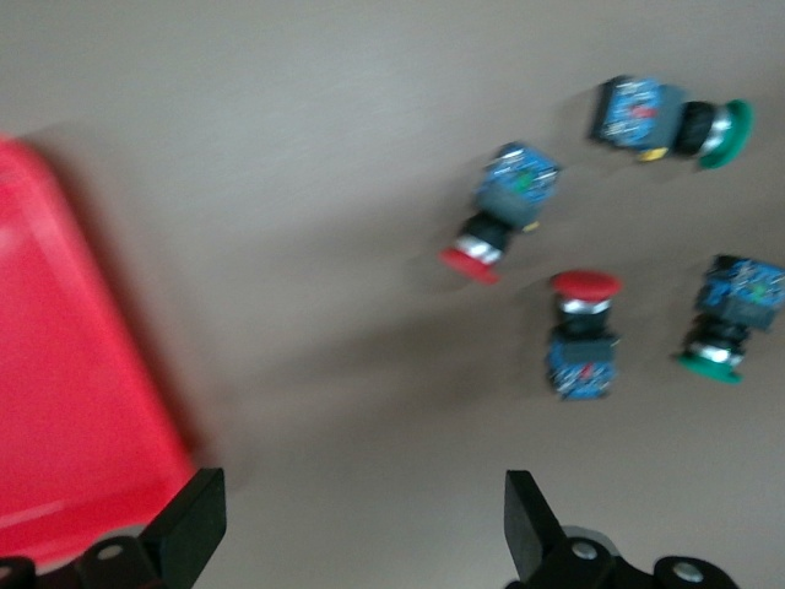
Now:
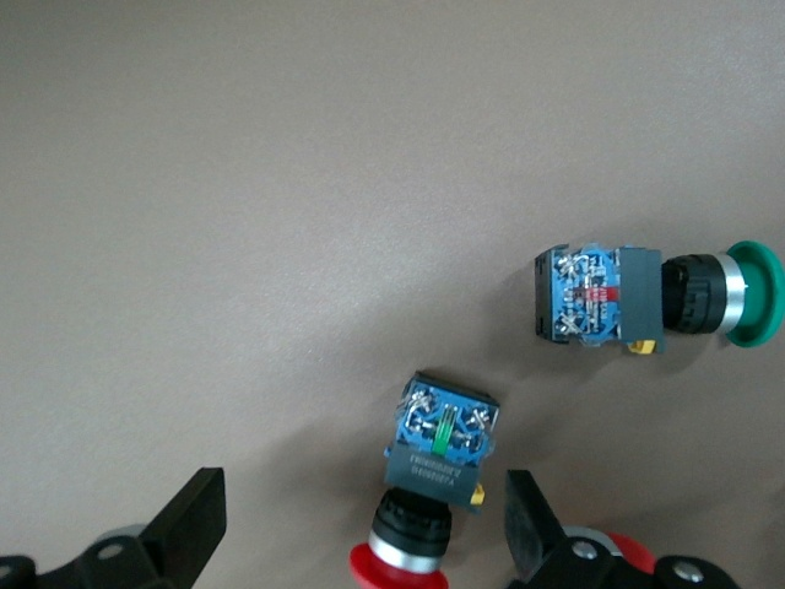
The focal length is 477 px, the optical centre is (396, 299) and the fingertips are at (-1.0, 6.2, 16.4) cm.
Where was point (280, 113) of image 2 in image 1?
out of view
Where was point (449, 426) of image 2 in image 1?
[528, 176]
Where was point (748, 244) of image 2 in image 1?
[738, 102]
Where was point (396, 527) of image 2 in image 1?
[477, 234]
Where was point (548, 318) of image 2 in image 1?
[602, 123]
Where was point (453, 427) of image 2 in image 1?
[531, 177]
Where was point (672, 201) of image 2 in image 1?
[702, 63]
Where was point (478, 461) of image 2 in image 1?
[540, 203]
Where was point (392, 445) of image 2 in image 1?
[485, 184]
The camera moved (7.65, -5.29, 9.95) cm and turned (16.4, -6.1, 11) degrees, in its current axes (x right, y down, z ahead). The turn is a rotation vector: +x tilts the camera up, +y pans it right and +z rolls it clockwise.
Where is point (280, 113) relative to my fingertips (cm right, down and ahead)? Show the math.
In image 1: out of view, so can't triangulate
Depth by eye ≈ 20.4 cm
Right of the camera = (x − centre x) × depth / focal length = (280 − 396) × 20.4 / 477 = -5.0 cm
Down from the camera = (y − centre y) × depth / focal length = (113 − 299) × 20.4 / 477 = -8.0 cm
From the fingertips = (right, down, depth) − fingertips = (-5.0, -8.0, 20.4) − (-1.0, 6.2, 16.4) = (-4.0, -14.2, 4.0) cm
Between the fingers? no
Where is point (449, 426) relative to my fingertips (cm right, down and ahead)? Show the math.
In image 1: (528, 176)
Lens distortion: small
With the camera's turn undone = (528, 176) rotated by (-16.4, 6.1, -11) degrees = (565, 285)
Shift in y = 285 − 426 = -141 px
Pixels from centre = 285 − 299 = -14 px
Depth = (focal length × move down − pixels from centre × move ahead) / shift = (477 × (-5.29) − (-14) × 9.95) / (-141) = (-2523.33 − (-139.3)) / (-141) = -2384.03 / (-141) = 16.9 cm
Right of the camera = (x − centre x) × depth / focal length = (449 − 396) × 16.9 / 477 = 1.9 cm
Down from the camera = (y − centre y) × depth / focal length = (426 − 299) × 16.9 / 477 = 4.5 cm
From the fingertips = (right, down, depth) − fingertips = (1.9, 4.5, 16.9) − (-1.0, 6.2, 16.4) = (2.9, -1.7, 0.5) cm
Between the fingers? maybe
